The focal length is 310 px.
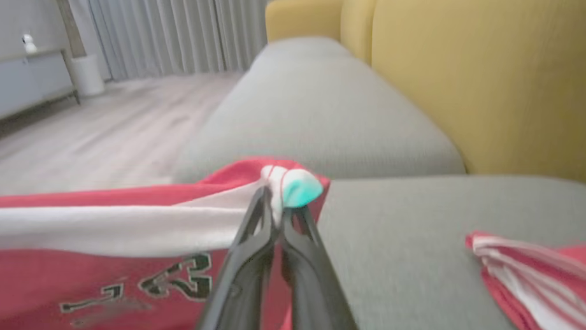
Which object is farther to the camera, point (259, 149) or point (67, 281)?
point (259, 149)

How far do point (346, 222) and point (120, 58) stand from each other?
4.141 meters

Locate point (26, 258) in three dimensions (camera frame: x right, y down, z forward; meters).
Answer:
(-0.094, 0.033, 0.102)

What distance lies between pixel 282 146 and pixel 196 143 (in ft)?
0.628

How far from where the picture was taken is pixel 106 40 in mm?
3531

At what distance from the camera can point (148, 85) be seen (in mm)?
3240

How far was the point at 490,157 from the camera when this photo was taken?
0.547m

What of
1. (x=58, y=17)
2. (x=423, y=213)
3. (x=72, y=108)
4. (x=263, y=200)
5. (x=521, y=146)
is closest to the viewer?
(x=263, y=200)

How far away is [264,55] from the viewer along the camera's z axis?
6.054 feet

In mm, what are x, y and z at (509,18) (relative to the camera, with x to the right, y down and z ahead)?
(325, -221, 482)

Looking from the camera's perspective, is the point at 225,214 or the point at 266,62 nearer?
the point at 225,214

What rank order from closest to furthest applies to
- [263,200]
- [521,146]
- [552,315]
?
1. [263,200]
2. [552,315]
3. [521,146]

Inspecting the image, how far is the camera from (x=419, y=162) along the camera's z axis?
0.556m

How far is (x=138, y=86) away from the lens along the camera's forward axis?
3297mm

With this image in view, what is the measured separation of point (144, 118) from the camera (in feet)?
6.941

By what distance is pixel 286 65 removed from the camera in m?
1.311

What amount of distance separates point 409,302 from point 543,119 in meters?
0.402

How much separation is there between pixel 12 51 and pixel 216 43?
189.4 centimetres

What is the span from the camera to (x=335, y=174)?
21.74 inches

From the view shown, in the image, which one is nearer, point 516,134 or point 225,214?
point 225,214

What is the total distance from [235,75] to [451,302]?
10.732 feet

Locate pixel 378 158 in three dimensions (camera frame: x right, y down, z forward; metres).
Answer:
(0.147, -0.010, 0.555)

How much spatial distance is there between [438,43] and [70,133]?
2.171 metres
